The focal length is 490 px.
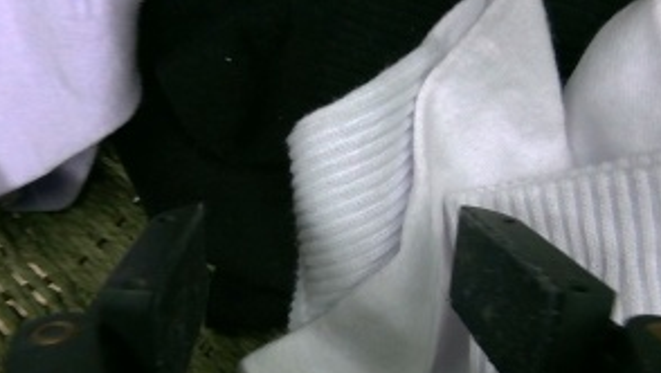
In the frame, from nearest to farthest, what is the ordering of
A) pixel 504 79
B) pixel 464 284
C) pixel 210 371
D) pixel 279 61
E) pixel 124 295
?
pixel 124 295
pixel 464 284
pixel 504 79
pixel 279 61
pixel 210 371

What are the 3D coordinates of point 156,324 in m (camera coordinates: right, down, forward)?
(-0.025, 0.019, 0.066)

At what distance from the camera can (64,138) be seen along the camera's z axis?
129mm

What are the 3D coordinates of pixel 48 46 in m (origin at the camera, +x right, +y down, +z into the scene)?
(-0.077, -0.038, 0.128)

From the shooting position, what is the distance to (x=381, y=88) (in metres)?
0.125

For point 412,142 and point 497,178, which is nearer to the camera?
point 497,178

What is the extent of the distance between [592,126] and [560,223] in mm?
22

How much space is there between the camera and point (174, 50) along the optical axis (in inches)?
5.39

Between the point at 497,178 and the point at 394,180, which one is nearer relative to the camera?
the point at 497,178

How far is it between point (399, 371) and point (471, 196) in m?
0.046

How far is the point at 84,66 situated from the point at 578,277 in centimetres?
12.3

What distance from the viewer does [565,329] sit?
7.0 centimetres

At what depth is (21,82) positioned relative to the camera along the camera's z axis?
13.1 centimetres

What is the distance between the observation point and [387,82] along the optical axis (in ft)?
0.412

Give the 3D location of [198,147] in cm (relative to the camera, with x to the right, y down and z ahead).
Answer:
(-4.1, -1.2, 15.1)

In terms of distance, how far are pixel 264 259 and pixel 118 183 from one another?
6.1cm

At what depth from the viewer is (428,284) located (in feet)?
0.355

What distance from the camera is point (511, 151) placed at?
0.103 metres

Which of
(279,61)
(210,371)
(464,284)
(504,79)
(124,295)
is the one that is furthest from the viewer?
(210,371)

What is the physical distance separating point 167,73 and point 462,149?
0.083 metres

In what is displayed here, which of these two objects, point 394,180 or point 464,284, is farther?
point 394,180

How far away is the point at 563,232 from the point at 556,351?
3.4cm

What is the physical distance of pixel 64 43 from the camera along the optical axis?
12.6 centimetres
